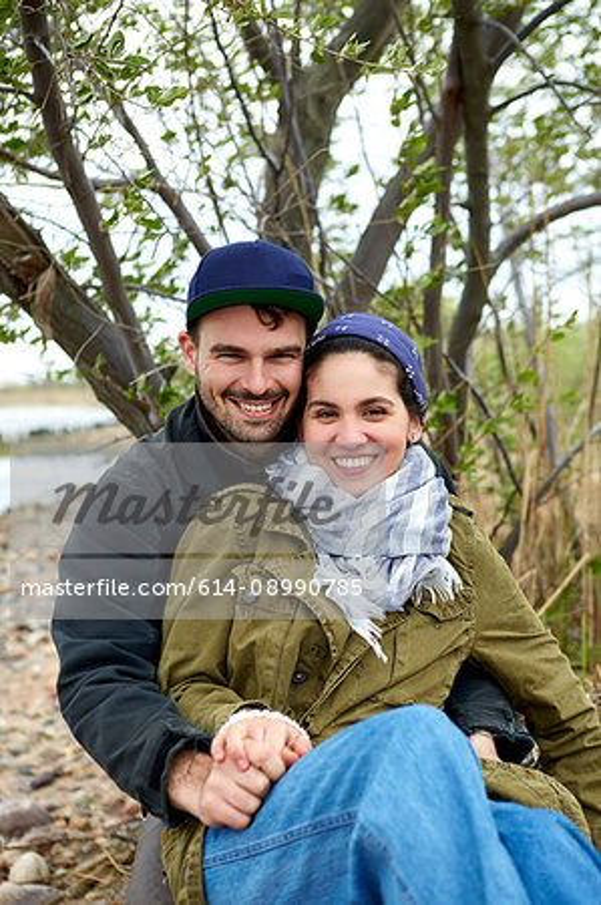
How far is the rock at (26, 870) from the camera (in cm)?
264.8
